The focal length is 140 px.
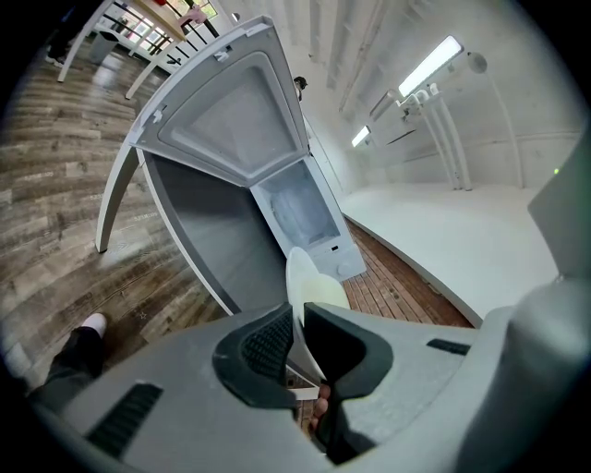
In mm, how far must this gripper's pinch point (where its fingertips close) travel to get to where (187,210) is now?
234

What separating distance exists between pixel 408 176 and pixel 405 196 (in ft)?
3.577

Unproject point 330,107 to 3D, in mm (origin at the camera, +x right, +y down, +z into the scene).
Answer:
(1187, -4486, 3864)

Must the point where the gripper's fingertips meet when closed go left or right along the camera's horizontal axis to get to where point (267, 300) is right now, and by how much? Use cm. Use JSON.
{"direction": "left", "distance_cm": 7.6}

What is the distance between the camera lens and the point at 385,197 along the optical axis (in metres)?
2.411

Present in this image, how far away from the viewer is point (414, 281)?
798 mm

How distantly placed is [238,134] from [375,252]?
4.985ft

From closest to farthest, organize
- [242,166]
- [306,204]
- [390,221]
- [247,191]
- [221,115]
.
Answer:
[221,115] → [242,166] → [247,191] → [306,204] → [390,221]

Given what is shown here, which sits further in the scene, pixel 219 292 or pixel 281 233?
pixel 281 233

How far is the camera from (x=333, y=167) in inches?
176.33

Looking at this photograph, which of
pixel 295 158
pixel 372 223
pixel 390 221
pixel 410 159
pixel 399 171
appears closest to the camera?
pixel 295 158

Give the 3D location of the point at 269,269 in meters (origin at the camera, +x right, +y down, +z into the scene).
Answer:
(-0.077, 0.099, 0.385)

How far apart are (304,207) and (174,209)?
605 mm

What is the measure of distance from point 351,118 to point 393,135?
2.453m

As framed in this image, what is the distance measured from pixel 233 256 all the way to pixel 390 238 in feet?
4.593

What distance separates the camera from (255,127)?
0.233 metres

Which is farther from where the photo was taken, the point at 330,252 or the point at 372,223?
the point at 372,223

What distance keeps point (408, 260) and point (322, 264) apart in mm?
897

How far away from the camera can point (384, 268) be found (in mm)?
1086

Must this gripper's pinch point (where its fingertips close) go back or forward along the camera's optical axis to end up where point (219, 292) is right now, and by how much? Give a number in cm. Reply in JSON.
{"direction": "forward", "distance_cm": 8.7}

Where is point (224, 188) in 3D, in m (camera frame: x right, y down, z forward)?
(-0.191, -0.122, 0.340)

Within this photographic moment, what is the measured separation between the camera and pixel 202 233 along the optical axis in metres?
0.218

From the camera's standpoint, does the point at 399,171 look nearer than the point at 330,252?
No

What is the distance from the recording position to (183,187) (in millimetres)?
205

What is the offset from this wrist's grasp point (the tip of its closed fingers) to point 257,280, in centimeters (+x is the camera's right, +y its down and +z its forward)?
(-9.9, 5.4, 20.0)

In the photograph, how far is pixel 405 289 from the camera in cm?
78.8

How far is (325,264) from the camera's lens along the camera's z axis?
45.5 centimetres
